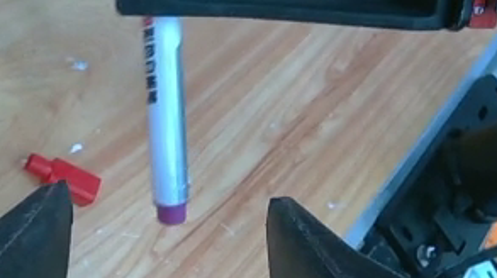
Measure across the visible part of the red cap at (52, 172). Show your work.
Physical size ≈ 3.4 cm
Opposite edges: (27, 160), (95, 194)
Size in the image = √((95 - 27)² + (194 - 160)²) = 76 px
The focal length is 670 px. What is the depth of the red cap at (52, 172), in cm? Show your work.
Depth = focal length · physical size / size in the image = 670 · 3.4 / 76 = 30.0 cm
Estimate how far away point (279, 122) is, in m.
0.391
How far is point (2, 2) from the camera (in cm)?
31.6
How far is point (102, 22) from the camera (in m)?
0.344
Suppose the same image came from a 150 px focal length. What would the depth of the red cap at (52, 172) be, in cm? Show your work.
Depth = focal length · physical size / size in the image = 150 · 3.4 / 76 = 6.7 cm
